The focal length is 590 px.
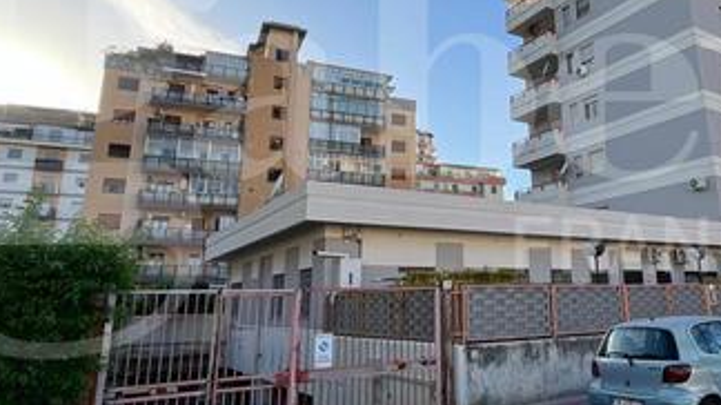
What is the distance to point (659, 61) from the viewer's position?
2394 cm

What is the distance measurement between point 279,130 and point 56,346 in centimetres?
4592

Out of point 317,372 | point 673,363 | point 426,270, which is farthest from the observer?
point 426,270

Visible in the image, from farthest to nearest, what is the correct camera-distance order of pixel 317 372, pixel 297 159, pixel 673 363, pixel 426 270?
pixel 297 159
pixel 426 270
pixel 317 372
pixel 673 363

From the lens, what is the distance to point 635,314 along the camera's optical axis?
1206 cm

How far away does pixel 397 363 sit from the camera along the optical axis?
948 centimetres

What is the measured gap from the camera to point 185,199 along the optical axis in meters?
49.4

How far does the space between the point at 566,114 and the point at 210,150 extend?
31.8 metres

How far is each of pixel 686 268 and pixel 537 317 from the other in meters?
13.9

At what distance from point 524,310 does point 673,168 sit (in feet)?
54.7

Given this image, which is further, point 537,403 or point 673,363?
point 537,403

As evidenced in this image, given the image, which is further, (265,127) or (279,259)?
(265,127)

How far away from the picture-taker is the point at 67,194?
66.8 m

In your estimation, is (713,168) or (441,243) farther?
(713,168)

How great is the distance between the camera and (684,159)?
2269 cm

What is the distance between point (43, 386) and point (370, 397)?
4.87m

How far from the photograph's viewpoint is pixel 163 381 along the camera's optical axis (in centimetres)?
851

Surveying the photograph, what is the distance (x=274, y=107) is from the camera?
5263 cm

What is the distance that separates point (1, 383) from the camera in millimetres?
6786

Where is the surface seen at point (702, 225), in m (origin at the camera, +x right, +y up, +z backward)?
(13.11, -0.94, -20.63)

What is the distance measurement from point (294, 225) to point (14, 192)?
5845 centimetres

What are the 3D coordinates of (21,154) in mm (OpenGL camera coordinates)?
(-33562, 5273, -66909)

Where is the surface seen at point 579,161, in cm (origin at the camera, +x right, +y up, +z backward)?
(1105, 206, -2784)
